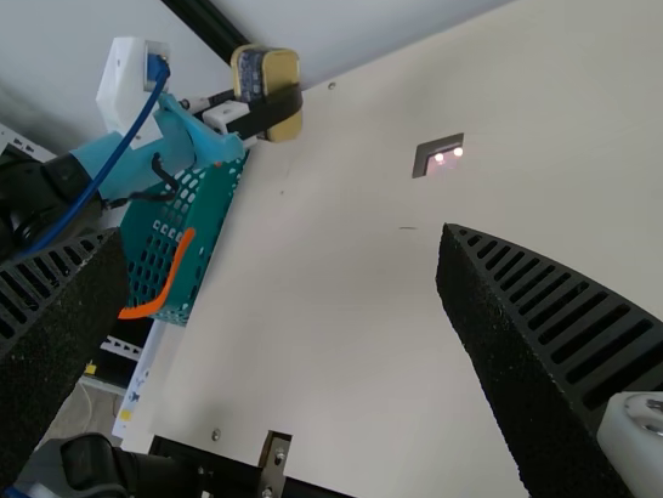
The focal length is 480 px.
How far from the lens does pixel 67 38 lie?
0.91m

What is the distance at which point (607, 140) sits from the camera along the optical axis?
17.51 inches

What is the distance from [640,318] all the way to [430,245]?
441 millimetres

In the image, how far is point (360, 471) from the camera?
1.453ft

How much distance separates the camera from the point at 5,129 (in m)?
1.10

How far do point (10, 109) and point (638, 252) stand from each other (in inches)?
55.47

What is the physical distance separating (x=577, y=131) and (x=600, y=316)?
0.45 meters

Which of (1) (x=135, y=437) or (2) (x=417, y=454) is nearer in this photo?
(2) (x=417, y=454)

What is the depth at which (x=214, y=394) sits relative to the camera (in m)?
0.61

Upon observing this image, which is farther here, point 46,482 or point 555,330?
point 46,482

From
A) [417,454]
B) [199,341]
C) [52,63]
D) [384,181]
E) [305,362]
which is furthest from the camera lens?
[52,63]

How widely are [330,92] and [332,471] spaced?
0.57 m

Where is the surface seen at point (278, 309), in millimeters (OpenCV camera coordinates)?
(-69, 77, 614)

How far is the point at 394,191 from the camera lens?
0.58 meters

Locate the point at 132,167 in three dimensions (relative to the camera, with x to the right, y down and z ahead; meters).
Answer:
(-0.174, -0.072, 0.409)

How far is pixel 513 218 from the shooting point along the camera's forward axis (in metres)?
0.47

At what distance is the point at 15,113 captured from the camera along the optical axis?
1.22m

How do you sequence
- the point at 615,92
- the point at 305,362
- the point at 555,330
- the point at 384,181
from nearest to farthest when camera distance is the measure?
the point at 555,330 → the point at 615,92 → the point at 305,362 → the point at 384,181

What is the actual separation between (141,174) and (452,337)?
32.0 centimetres

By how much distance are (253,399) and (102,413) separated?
181.2 centimetres

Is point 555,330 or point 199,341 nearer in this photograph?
point 555,330

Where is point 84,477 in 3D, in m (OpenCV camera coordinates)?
(-0.234, 0.217, 0.438)

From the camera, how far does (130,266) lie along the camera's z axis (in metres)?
0.91
